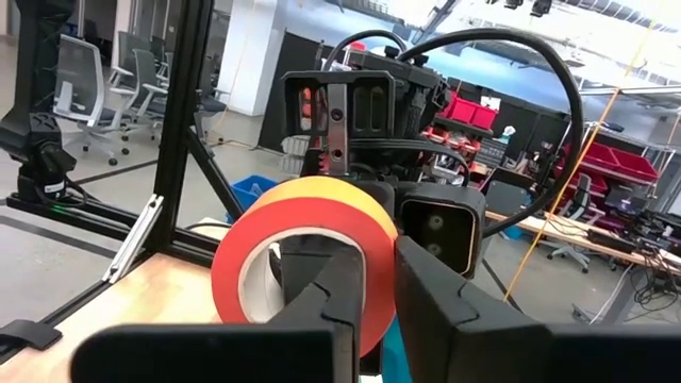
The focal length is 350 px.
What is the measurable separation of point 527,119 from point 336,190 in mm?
5289

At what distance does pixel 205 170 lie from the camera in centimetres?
56.5

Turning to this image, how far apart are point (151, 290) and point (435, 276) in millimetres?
557

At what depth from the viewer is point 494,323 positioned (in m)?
0.057

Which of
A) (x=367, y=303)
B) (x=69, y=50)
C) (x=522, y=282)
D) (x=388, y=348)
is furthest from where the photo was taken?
(x=522, y=282)

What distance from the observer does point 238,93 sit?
17.065ft

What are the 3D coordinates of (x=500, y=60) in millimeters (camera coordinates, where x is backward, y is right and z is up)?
(-4823, 2246, 1890)

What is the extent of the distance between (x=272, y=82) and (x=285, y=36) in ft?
2.085

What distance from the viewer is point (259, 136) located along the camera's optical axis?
493.3 cm

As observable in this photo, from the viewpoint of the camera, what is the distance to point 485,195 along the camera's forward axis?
2.119 metres

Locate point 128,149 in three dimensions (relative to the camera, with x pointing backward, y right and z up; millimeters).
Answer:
(-3430, -2152, 445)

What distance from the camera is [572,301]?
10.421 ft

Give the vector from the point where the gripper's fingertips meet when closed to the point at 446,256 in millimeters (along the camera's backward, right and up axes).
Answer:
(-91, 50, -18)

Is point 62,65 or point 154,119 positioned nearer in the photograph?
point 62,65

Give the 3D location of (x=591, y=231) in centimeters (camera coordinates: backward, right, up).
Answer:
(-225.1, 165.0, -25.0)

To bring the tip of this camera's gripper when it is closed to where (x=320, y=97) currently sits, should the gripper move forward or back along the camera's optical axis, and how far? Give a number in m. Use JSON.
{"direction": "forward", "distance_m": 0.073}

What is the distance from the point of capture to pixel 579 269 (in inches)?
165.47

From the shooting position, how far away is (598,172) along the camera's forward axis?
4.363m

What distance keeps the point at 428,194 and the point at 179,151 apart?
0.486 m

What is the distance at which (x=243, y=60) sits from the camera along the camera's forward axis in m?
5.102

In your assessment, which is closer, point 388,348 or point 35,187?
point 388,348

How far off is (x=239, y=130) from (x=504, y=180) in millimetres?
3977

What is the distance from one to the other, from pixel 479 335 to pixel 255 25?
5685mm

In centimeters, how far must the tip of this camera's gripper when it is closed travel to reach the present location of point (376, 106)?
9.7

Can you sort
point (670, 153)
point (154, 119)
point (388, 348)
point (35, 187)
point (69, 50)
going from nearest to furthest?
point (388, 348)
point (35, 187)
point (69, 50)
point (154, 119)
point (670, 153)

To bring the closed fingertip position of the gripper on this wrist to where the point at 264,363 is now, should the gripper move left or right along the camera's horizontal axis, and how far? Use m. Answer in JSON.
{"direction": "left", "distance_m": 0.019}

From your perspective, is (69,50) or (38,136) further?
(69,50)
